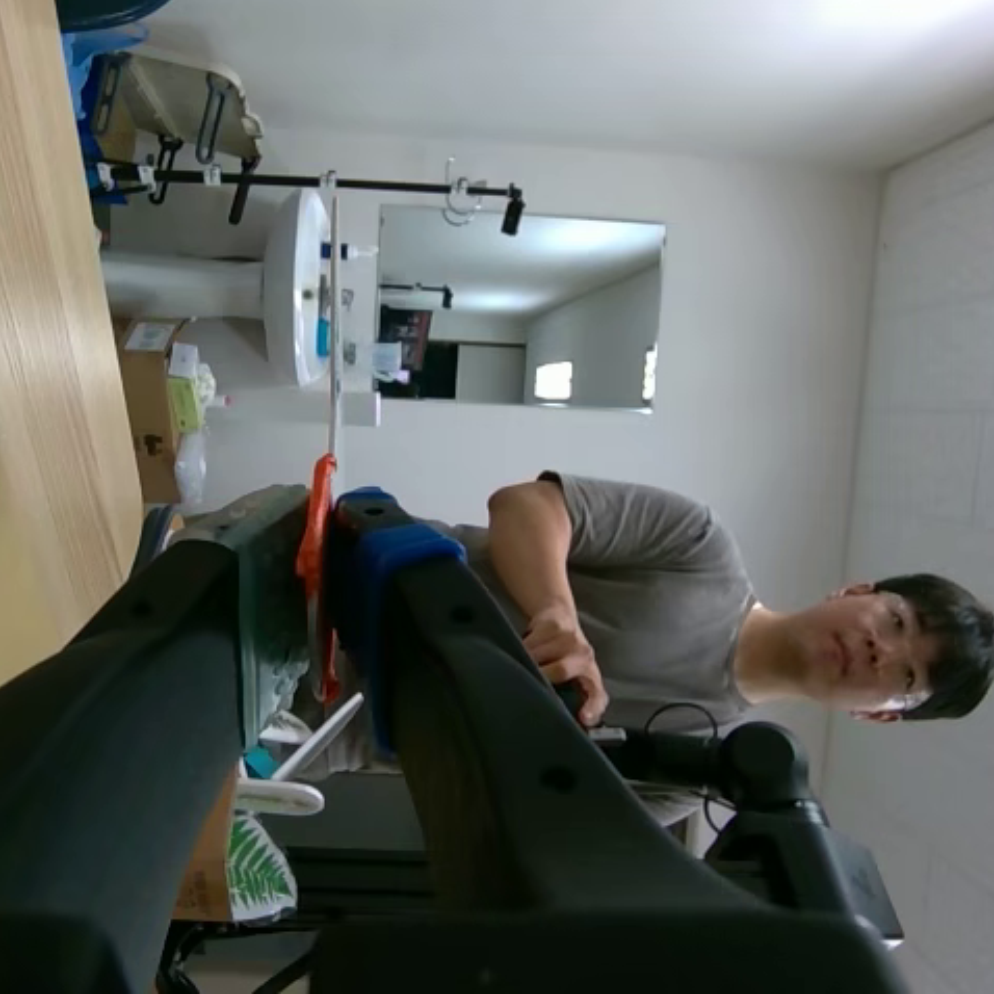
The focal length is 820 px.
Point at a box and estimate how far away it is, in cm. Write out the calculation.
Position in the image: (142, 339)
Edge pixels: (146, 321), (146, 504)
Size in pixels = 504 − 321 = 183 px
Actual size ≈ 49.3 cm
Depth = focal length × actual size ÷ size in pixels = 820 × 49.3 ÷ 183 = 220.9 cm
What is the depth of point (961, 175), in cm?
215.6
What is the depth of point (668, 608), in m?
1.032
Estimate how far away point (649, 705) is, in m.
1.065
